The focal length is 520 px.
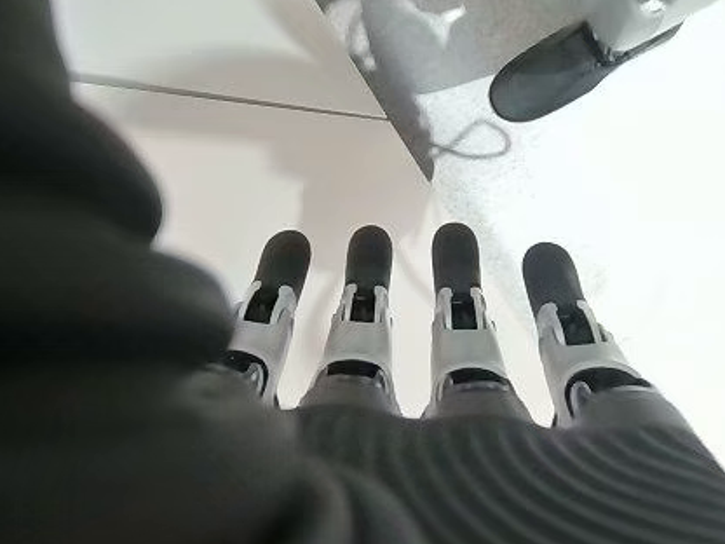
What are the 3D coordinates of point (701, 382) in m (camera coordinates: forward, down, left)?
(0.475, 0.102, -0.313)

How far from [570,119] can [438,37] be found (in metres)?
0.146

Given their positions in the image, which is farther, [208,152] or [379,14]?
[379,14]

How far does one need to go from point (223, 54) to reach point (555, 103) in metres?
0.311

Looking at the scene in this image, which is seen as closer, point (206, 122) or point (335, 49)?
point (206, 122)

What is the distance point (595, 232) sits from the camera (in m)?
0.476

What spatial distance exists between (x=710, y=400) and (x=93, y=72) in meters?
0.544

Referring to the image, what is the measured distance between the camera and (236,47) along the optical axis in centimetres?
26.1

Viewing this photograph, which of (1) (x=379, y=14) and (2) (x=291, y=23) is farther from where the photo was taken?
(1) (x=379, y=14)

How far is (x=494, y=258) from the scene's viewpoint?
0.508m

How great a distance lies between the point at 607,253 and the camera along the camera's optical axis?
0.476 metres

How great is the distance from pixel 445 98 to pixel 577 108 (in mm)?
121

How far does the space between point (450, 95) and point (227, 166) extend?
343 mm

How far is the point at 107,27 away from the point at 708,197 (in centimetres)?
47.2

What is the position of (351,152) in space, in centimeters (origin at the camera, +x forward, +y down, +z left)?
(32.8, -7.7, 0.7)

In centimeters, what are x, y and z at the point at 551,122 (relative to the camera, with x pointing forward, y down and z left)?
(46.8, -13.7, -17.4)

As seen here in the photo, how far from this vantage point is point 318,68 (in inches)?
14.14

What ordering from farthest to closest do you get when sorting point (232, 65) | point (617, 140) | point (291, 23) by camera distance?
1. point (617, 140)
2. point (291, 23)
3. point (232, 65)

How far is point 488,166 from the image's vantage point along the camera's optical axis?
49.2 centimetres

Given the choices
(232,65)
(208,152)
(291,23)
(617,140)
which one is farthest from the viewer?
(617,140)

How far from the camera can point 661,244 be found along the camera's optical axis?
0.461m

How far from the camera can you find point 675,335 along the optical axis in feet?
1.554

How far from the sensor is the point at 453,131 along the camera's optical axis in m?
0.494
